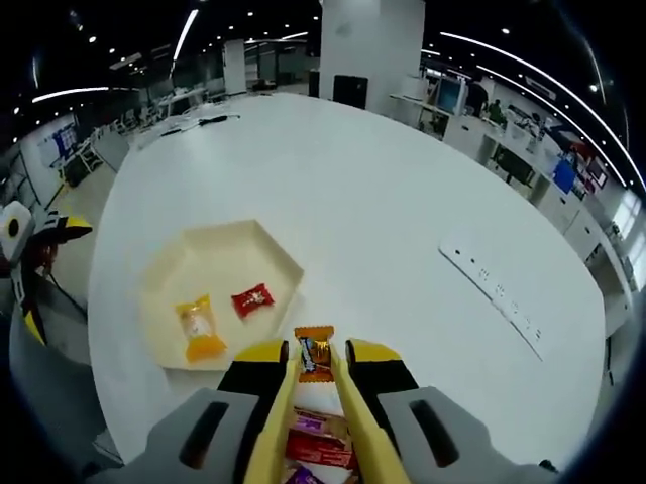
In the real scene, the yellow candy @ (199, 325) and the red candy @ (251, 299) are separated by 67mm, point to point.
In the real scene, point (196, 382) and the hexagonal cream tray @ (183, 264) are separated by 165mm, point to point.
In the real scene, point (303, 180) and the orange-wrapped candy @ (314, 352) are separated by 361mm, point to point.
In the real scene, point (418, 215) and point (164, 232) are separated by 470mm, point to point.
